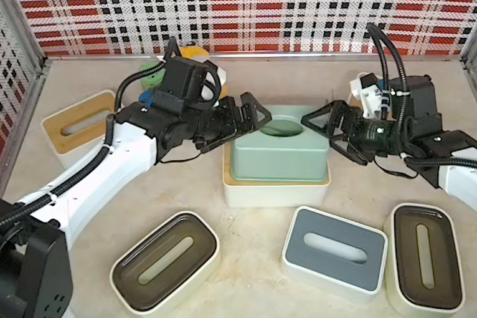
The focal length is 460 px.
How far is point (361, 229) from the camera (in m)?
0.871
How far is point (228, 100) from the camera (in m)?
0.747
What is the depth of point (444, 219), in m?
0.865
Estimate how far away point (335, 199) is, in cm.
97.3
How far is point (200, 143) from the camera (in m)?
0.740
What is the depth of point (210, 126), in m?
0.732
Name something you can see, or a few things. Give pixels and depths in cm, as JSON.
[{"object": "white box grey lid", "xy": [322, 252], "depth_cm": 87.4}]
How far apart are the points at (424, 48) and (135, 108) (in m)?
0.918
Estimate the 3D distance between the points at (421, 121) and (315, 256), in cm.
34.9
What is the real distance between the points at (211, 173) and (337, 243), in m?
0.314
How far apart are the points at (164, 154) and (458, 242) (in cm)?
57.4
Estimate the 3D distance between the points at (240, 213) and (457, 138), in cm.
47.0
